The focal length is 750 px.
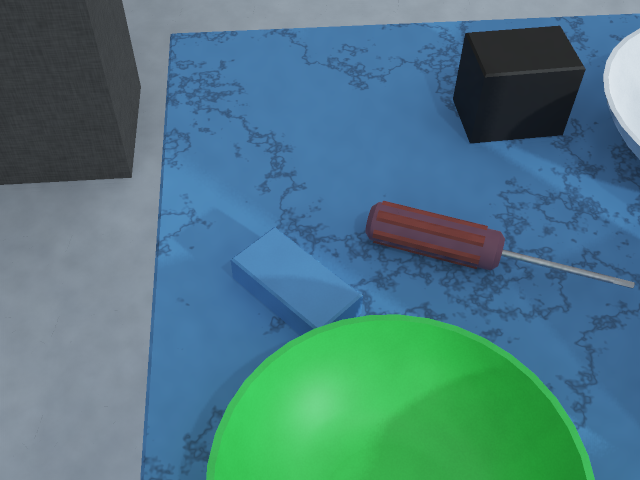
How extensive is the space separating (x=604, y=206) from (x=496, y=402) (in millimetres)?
162

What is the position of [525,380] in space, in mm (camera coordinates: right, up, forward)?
(84, -58, 307)

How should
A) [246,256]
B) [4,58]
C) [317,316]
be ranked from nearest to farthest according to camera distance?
1. [317,316]
2. [246,256]
3. [4,58]

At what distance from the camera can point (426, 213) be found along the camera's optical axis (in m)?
0.390

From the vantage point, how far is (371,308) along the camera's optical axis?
0.377 metres

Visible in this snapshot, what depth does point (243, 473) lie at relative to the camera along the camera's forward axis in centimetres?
29.6

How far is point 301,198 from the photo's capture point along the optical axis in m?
0.425

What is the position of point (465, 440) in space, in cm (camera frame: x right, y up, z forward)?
(6.3, -8.7, 32.3)

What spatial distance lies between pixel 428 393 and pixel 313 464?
0.194 ft

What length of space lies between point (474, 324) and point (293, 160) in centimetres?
14.8

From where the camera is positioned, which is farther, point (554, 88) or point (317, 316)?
point (554, 88)

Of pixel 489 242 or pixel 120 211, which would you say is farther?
pixel 120 211

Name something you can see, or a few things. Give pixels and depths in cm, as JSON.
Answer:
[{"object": "screwdriver", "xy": [453, 240], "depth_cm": 38.1}]

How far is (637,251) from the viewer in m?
0.402

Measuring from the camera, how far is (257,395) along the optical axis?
12.07 inches

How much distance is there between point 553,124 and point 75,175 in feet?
4.788

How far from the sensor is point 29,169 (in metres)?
1.699

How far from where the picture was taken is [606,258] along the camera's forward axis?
1.310 feet
